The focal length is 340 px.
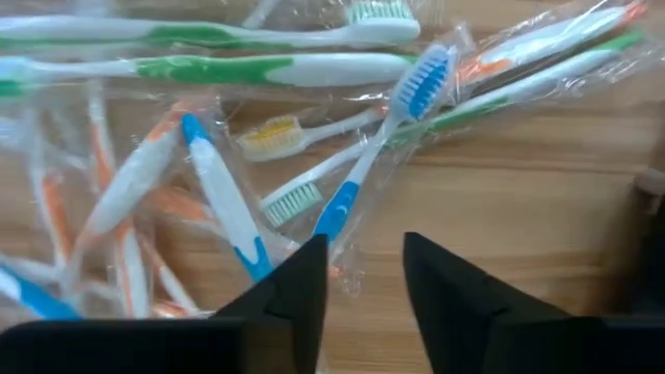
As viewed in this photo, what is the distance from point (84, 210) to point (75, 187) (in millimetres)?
13

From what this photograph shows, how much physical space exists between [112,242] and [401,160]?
147mm

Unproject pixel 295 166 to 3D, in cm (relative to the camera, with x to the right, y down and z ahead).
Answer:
(-2.2, -1.0, 17.2)

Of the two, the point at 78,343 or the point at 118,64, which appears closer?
the point at 78,343

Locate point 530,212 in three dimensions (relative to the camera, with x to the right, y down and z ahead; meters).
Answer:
(0.102, 0.014, 0.177)

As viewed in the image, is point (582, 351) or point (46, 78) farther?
point (46, 78)

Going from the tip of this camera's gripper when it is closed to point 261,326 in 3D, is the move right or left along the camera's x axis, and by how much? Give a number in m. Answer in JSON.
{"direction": "left", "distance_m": 0.020}

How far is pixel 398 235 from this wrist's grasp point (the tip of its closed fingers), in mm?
77

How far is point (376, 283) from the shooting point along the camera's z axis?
0.630ft

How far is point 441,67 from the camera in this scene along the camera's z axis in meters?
0.150

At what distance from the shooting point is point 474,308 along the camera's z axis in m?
0.062

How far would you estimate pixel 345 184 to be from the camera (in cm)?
16.6

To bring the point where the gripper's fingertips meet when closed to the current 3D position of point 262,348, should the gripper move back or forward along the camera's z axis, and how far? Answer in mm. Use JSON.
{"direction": "back", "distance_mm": 67}

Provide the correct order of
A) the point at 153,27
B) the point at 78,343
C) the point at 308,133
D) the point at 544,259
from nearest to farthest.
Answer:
1. the point at 78,343
2. the point at 153,27
3. the point at 308,133
4. the point at 544,259

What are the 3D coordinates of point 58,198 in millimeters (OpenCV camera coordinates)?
(-145, 7, 172)

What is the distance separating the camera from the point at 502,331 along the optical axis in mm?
54

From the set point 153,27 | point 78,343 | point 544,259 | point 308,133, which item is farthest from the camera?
point 544,259

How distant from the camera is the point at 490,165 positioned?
0.170 metres

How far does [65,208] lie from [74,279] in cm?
3.7

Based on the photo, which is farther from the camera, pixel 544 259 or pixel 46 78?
pixel 544 259

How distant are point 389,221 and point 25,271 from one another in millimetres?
187

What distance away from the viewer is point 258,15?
15.0cm

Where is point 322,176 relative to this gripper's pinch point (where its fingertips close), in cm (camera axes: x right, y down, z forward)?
(-1.9, -2.4, 5.9)

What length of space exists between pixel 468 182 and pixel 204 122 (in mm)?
134

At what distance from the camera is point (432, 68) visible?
14.9 centimetres

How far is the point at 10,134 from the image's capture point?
0.167 metres

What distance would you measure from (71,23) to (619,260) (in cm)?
28.8
